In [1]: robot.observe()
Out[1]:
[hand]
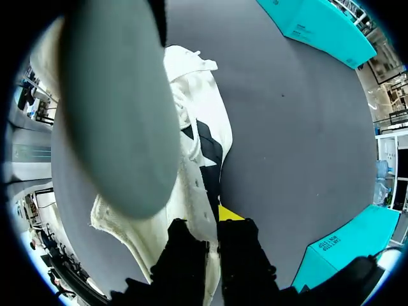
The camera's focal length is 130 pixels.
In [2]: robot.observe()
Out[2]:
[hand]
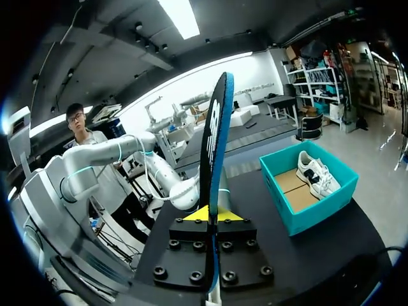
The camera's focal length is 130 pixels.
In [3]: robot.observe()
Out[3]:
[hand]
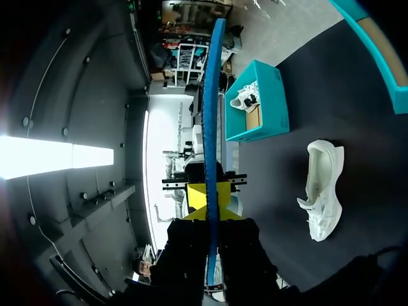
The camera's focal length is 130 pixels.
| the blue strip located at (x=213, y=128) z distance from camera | 7.1 centimetres |
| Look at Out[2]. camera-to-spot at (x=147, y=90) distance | 418.5 centimetres |
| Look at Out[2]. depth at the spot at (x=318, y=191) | 39.9 centimetres |
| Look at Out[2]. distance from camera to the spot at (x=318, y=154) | 48.7 centimetres |
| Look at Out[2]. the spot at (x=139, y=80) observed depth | 397.7 centimetres |
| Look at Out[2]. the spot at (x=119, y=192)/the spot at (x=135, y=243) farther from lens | the spot at (x=135, y=243) |
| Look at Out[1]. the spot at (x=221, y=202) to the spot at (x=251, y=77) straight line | 17.9 centimetres |
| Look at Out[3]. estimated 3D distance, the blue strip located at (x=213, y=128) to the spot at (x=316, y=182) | 37.0 centimetres |
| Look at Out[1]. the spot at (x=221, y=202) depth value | 16.0 centimetres |
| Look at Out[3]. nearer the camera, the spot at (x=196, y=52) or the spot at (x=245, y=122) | the spot at (x=245, y=122) |
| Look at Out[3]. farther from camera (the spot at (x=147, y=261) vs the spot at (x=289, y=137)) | the spot at (x=147, y=261) |
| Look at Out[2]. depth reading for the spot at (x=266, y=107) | 389.5 centimetres |
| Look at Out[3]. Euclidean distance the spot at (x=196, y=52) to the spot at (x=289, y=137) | 340.0 centimetres |
